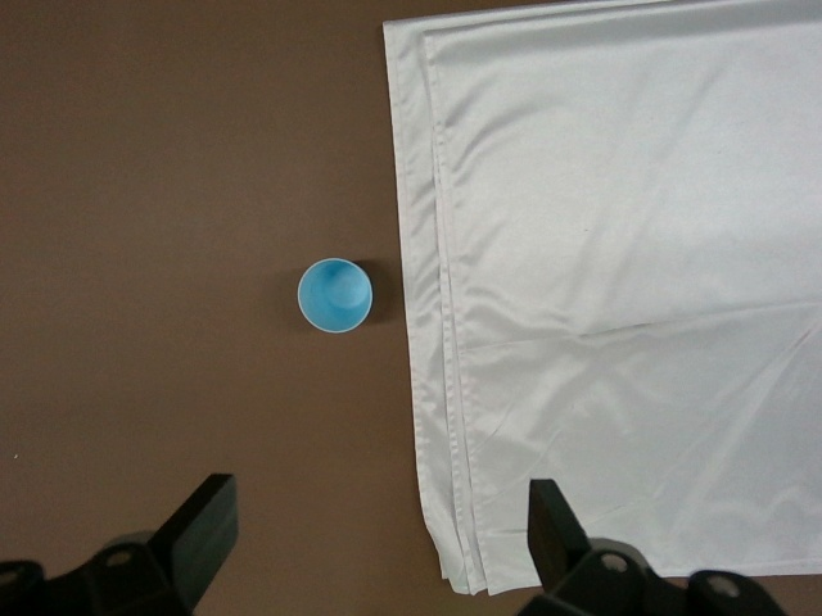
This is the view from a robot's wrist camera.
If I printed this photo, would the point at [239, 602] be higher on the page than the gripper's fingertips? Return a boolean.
False.
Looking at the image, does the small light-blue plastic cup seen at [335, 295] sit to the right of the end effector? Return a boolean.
false
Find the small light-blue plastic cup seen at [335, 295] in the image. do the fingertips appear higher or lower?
The fingertips are lower in the image.
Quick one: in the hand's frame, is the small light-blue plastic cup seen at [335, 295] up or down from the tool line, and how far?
It's 4.6 cm up in the gripper's frame.
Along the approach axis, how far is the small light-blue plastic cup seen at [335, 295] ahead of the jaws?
Around 43.3 cm forward.
